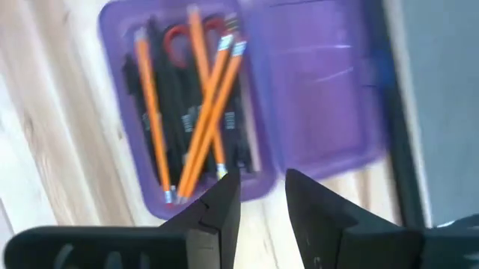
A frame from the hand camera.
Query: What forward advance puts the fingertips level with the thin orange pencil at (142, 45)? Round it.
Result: 0.17 metres.
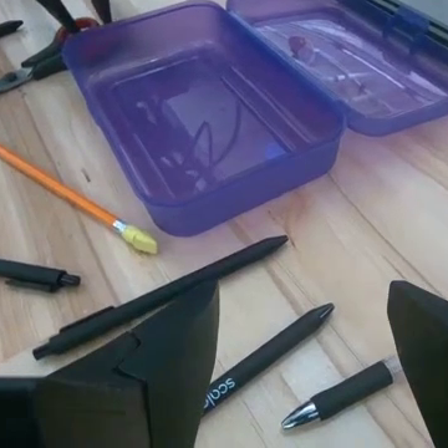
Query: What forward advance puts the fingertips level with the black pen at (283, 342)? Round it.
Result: 0.07 metres.
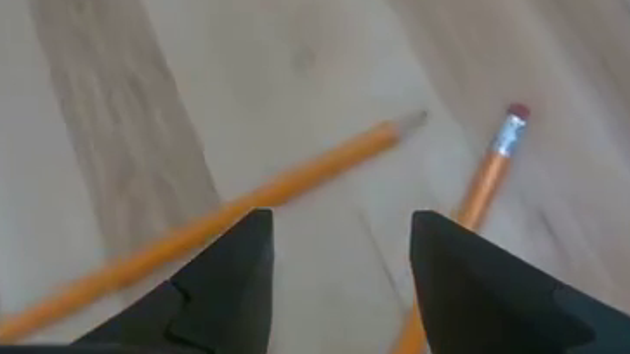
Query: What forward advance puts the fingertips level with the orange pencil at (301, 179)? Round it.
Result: 0.08 metres.
